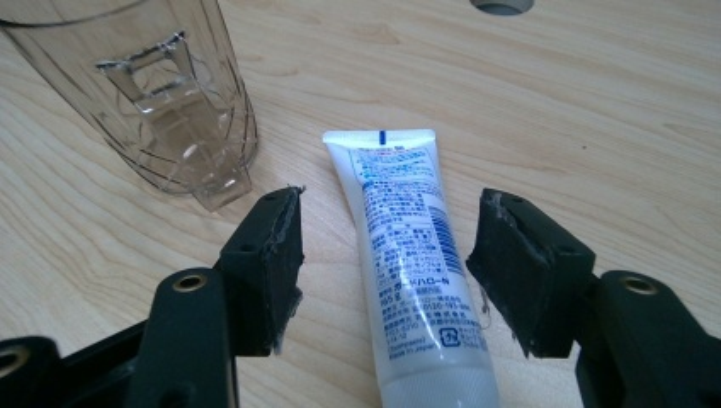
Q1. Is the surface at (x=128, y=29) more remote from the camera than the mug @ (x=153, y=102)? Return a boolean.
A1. False

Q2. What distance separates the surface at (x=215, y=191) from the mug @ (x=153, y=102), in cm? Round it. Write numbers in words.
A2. Six centimetres.

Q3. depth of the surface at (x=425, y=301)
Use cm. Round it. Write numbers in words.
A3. Twelve centimetres.

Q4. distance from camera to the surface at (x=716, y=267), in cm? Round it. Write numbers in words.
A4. Sixteen centimetres.

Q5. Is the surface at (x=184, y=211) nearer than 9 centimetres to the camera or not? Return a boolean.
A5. False

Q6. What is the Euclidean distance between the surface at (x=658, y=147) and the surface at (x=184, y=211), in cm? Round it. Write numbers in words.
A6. Twenty-six centimetres.

